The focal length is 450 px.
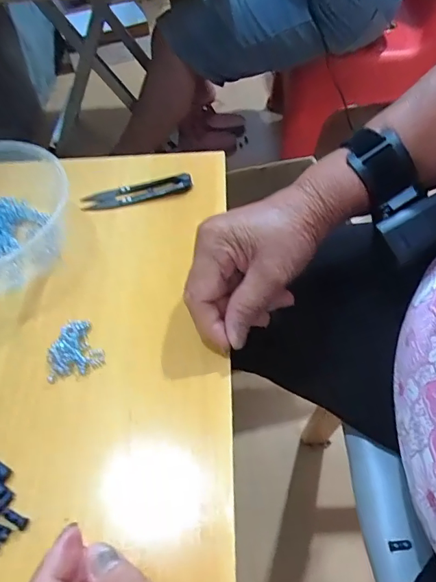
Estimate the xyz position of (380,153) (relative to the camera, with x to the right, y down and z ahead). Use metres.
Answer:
(0.112, -0.095, 0.311)

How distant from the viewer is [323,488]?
0.721 metres

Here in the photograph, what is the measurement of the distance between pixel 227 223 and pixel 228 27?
72.7 centimetres

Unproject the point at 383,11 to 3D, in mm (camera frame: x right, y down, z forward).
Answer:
(336, -567, 915)

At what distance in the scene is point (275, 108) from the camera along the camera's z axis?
1343 millimetres

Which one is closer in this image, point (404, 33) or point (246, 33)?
point (246, 33)

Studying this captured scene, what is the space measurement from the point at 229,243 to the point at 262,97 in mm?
1288

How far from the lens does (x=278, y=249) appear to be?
30.2 cm

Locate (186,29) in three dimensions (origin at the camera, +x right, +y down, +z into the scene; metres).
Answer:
(-0.060, -0.505, 0.872)

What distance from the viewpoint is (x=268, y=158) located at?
4.309 ft

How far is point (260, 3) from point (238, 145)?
1.496 ft

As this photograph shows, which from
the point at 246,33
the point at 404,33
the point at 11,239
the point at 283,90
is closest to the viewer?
the point at 11,239

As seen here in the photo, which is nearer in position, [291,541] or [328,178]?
[328,178]

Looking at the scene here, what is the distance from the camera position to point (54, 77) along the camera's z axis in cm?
134.4

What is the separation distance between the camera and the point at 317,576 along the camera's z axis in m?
0.652

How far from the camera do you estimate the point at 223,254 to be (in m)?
0.297

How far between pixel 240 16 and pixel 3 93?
25.32 inches

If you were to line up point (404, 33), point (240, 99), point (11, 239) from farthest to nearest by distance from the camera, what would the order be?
point (240, 99) > point (404, 33) > point (11, 239)

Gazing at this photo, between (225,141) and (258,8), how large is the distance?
0.433 meters

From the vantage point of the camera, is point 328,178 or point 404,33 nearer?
point 328,178

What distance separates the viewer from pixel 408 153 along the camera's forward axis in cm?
31.1

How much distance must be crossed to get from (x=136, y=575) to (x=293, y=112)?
1158mm

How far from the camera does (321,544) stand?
0.679 m
